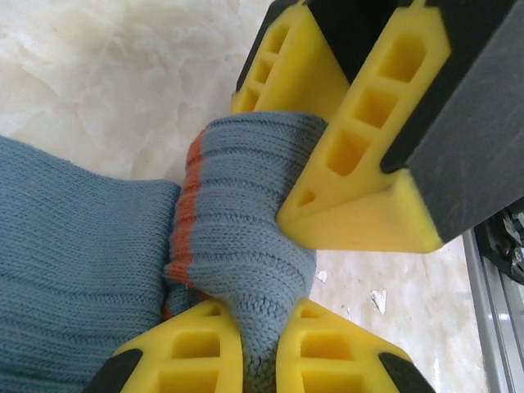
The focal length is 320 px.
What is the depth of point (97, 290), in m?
0.092
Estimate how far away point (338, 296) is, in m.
0.159
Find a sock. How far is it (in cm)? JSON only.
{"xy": [232, 254], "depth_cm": 8.0}
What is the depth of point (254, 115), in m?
0.095
